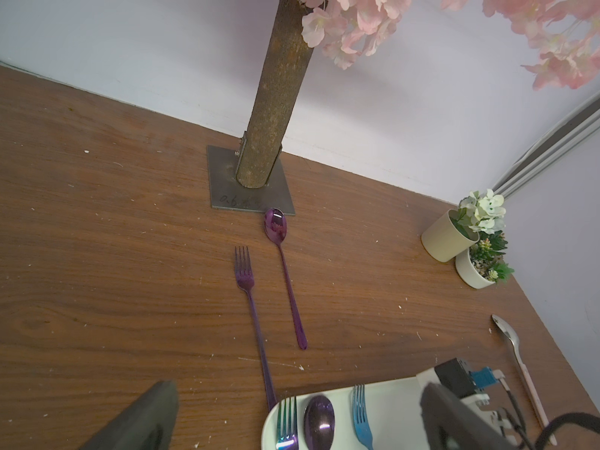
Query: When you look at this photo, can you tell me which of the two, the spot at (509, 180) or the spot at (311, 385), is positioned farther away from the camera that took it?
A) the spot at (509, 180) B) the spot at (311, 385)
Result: A
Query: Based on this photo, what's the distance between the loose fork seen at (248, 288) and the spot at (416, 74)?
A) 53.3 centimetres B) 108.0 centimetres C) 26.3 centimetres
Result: A
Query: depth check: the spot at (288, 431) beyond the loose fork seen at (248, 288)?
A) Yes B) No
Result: B
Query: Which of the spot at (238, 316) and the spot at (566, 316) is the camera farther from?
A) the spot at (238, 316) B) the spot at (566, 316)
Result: B
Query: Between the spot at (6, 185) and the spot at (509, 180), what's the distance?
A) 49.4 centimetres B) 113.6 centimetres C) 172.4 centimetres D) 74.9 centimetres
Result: B
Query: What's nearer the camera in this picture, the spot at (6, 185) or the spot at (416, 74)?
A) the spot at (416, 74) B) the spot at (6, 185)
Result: B
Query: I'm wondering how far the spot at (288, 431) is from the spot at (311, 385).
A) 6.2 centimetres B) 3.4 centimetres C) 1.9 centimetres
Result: A
